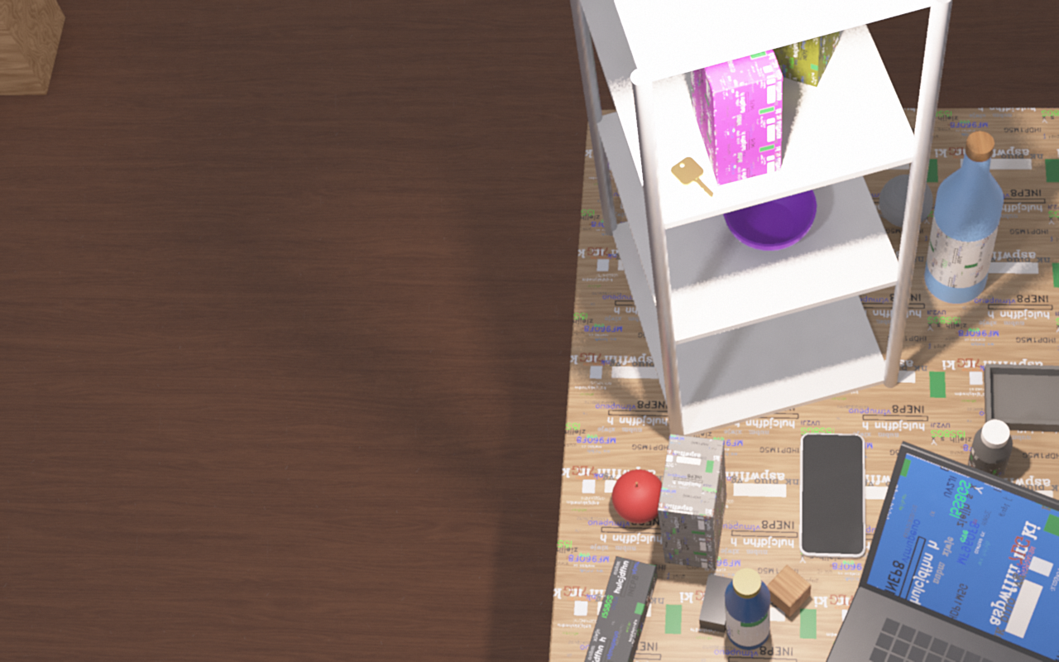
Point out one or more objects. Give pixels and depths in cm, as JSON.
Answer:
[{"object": "bottle", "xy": [747, 610], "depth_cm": 196.2}, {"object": "box", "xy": [692, 501], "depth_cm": 198.7}]

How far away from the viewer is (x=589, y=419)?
2229 millimetres

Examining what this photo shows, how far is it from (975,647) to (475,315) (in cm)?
145.9

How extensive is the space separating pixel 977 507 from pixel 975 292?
377mm

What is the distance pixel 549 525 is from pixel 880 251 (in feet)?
4.001

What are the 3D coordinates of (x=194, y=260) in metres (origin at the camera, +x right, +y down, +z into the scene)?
(-0.635, -0.134, 3.428)

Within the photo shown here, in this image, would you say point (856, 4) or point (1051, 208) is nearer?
point (856, 4)

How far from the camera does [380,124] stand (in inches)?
138.85

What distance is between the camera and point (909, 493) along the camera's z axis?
1.976m

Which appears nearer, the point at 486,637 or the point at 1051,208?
the point at 1051,208

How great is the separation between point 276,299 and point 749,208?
1511 mm

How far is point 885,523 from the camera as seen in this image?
6.601 feet

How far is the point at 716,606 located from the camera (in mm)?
2066

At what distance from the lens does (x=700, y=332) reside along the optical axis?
1.980m

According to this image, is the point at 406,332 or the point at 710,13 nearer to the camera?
the point at 710,13

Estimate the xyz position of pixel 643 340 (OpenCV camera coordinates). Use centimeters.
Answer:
(14.3, 1.2, 227.2)

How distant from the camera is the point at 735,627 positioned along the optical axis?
79.25 inches

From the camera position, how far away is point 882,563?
2043 millimetres
